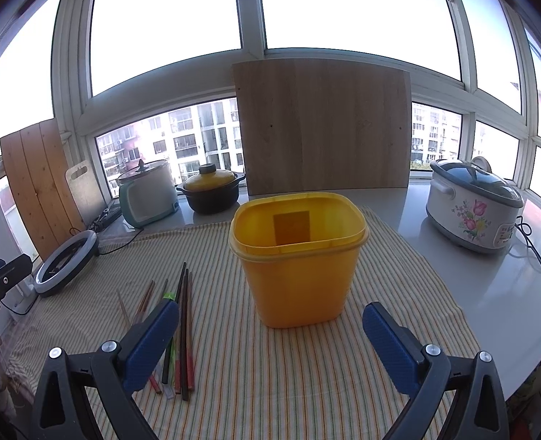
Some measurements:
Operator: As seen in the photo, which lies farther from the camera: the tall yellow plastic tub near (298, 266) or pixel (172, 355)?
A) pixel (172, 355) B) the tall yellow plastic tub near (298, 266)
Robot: A)
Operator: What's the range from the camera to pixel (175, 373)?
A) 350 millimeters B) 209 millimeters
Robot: B)
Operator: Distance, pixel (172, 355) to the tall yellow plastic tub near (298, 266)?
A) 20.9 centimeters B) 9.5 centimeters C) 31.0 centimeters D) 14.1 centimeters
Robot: A)
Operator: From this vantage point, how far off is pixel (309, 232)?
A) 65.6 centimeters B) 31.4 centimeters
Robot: B)
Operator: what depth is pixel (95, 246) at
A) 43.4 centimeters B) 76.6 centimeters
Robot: A)
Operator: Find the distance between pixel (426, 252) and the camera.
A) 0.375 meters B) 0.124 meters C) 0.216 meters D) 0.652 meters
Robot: A)
